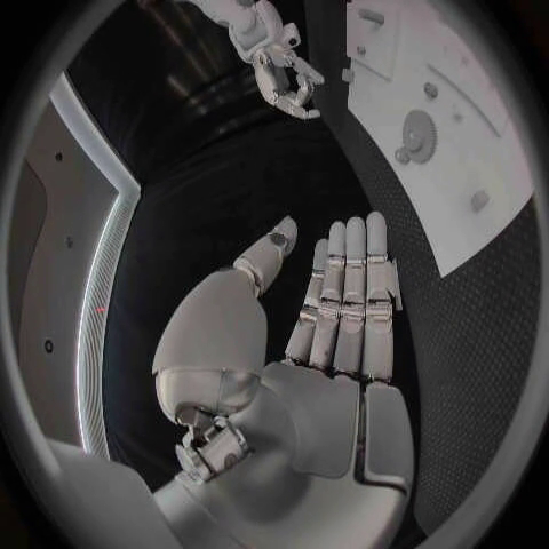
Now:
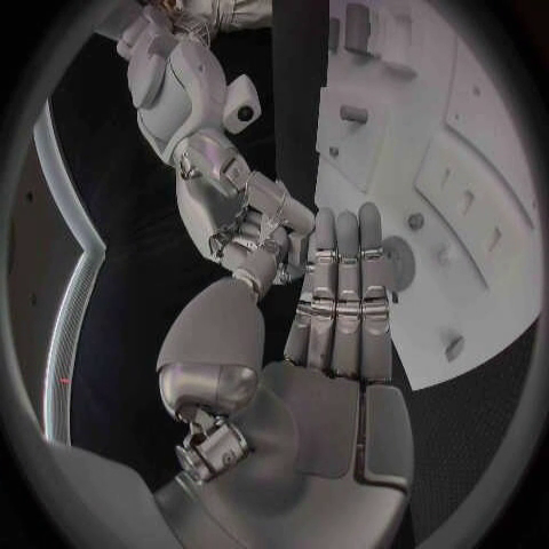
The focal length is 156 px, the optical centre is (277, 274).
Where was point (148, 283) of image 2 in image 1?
[183, 209]
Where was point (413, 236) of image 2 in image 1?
[431, 105]
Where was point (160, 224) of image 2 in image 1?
[194, 158]
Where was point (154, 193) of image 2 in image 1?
[186, 129]
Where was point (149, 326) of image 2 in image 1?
[185, 245]
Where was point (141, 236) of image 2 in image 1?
[175, 171]
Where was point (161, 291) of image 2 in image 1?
[197, 213]
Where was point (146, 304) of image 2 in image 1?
[182, 227]
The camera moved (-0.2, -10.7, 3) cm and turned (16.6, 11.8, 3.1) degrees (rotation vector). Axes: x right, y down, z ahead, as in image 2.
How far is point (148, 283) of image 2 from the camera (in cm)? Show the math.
In image 1: (183, 209)
Lens distortion: too large to triangulate
Depth: about 81.4 cm
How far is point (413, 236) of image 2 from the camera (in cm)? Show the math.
In image 1: (431, 105)
Lens distortion: too large to triangulate
Depth: about 14.0 cm
